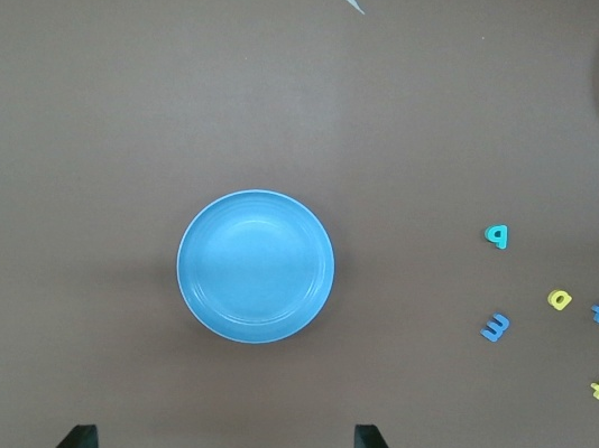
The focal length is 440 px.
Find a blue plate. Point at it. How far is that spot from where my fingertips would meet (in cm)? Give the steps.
Where the fingertips would meet: pixel (227, 434), depth: about 16.4 cm
Blue plate: pixel (255, 260), depth: about 56.3 cm
Ahead = object depth - fingertip depth = 56.3 - 16.4 = 39.9 cm
Right of the fingertips: about 1.1 cm
Down from the fingertips: about -7.5 cm
Total distance = sqrt(ahead^2 + right^2 + down^2) = sqrt(39.9^2 + 1.1^2 + (-7.5)^2) = 40.6 cm
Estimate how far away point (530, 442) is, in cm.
63.8
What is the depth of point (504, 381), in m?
0.617
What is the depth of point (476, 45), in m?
0.524
